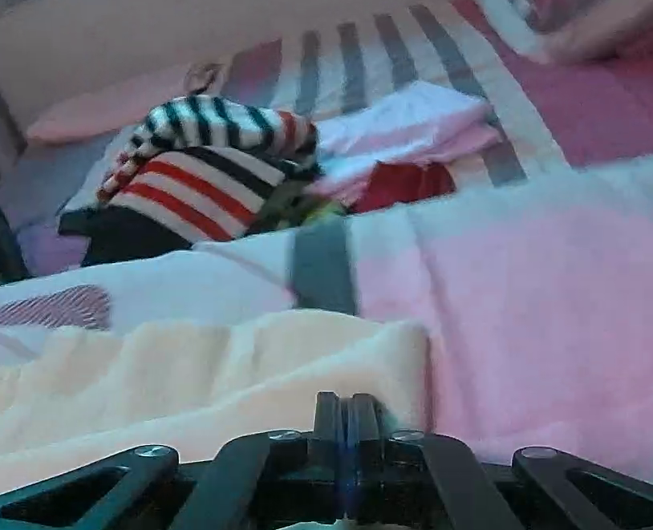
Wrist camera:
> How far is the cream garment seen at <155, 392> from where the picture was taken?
around 0.209 metres
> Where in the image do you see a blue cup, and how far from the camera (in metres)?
no blue cup visible
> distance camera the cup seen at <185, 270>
can't see any cup
